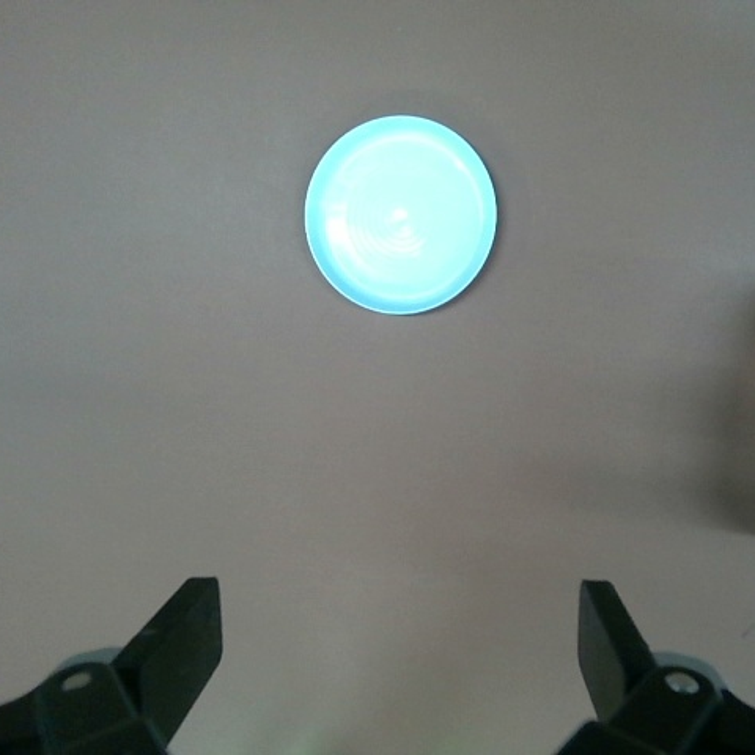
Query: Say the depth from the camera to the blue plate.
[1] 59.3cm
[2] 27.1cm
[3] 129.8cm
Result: 1
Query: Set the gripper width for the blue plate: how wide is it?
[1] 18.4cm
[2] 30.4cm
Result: 1
